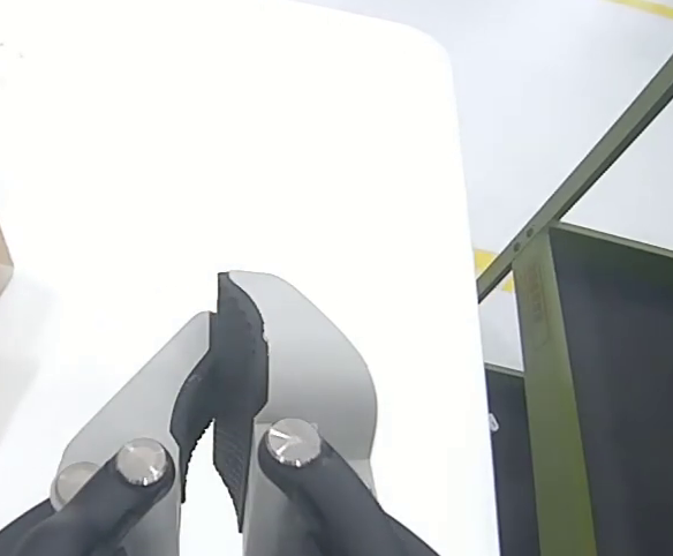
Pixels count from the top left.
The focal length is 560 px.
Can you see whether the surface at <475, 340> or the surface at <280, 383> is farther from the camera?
surface at <475, 340>
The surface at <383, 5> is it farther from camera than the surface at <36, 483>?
Yep
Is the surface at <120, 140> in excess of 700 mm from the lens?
Nope
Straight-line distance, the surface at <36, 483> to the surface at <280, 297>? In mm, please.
210
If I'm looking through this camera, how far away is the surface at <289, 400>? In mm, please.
93
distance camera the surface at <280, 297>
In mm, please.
110
